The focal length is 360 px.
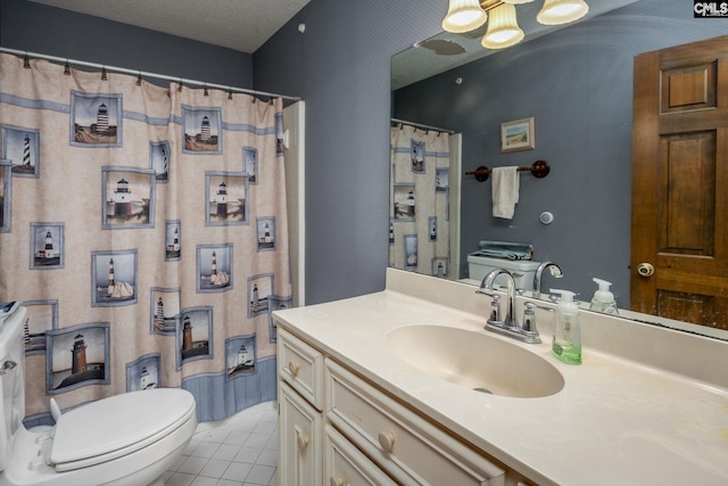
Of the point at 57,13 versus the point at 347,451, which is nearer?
the point at 347,451

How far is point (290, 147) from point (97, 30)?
4.53 ft

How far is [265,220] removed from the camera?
2.11m

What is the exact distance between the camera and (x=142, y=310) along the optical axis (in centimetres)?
179

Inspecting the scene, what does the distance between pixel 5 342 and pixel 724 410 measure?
181 cm

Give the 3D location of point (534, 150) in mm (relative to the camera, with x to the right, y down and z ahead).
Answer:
(510, -276, 1068)

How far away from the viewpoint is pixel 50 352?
63.3 inches

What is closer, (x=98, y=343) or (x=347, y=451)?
(x=347, y=451)

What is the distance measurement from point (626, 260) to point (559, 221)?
0.63 feet

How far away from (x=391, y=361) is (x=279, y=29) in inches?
88.4

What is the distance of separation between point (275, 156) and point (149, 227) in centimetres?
78

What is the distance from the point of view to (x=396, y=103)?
1.48m

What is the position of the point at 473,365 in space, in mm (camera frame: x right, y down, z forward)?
(324, 363, 1052)

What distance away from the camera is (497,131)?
45.6 inches

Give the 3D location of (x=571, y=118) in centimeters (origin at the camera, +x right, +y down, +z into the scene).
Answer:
(57, -34, 97)

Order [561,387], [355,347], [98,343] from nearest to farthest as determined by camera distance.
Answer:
[561,387], [355,347], [98,343]

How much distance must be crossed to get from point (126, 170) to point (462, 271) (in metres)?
1.63

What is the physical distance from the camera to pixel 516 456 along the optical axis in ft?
1.70

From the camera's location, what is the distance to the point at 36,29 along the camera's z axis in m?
2.01

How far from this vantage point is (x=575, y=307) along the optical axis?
0.85 meters

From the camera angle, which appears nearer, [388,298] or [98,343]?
[388,298]

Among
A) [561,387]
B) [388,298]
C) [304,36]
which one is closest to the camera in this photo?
[561,387]

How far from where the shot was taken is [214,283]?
197cm
